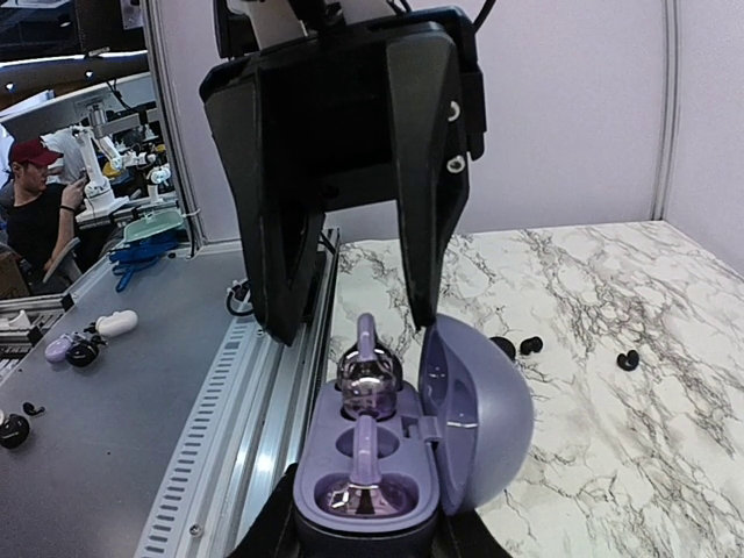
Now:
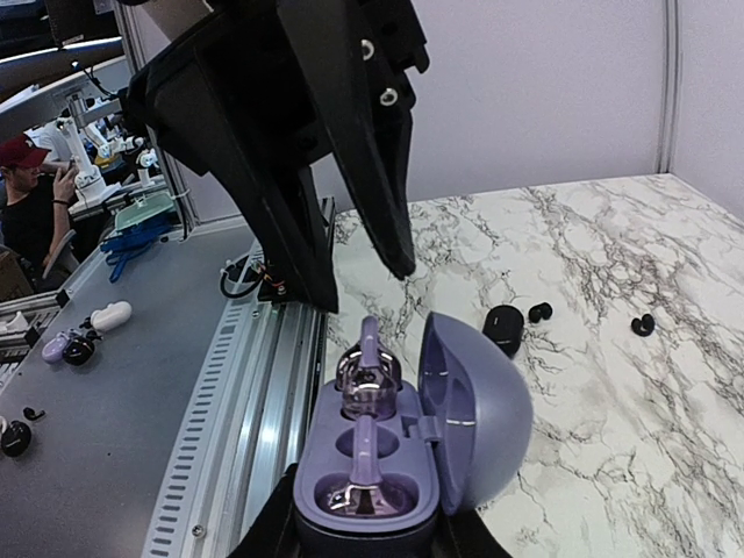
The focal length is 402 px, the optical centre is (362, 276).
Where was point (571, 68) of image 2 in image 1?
[573, 116]
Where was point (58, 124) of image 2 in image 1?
[74, 132]
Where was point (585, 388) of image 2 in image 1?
[570, 416]
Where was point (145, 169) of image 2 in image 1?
[155, 185]
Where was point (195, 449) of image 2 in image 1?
[196, 454]
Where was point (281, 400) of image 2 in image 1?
[282, 414]
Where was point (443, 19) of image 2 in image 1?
hidden
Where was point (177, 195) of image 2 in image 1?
[188, 214]
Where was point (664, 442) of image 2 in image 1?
[644, 467]
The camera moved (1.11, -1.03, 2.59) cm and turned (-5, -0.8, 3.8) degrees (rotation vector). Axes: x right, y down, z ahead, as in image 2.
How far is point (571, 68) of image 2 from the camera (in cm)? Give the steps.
Same point in image 1: (573, 116)
Lens distortion: too large to triangulate
Estimated depth ~ 60.9 cm
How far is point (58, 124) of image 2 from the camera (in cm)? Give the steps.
Same point in image 1: (74, 132)
Lens distortion: too large to triangulate
Estimated depth ~ 94.2 cm
